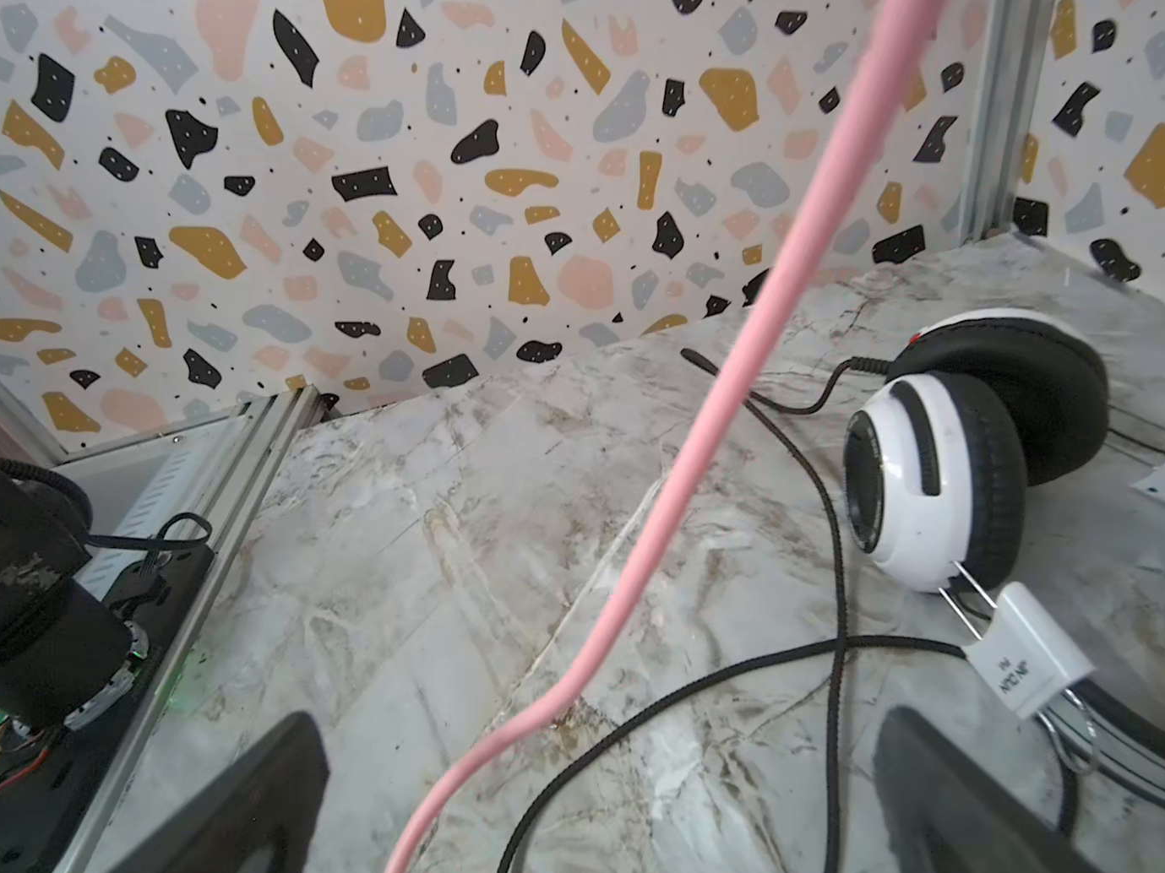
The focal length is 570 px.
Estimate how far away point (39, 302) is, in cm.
53.7
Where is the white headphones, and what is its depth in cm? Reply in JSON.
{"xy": [988, 416], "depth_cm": 24.2}
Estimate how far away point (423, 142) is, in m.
0.508
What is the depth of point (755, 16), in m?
0.485
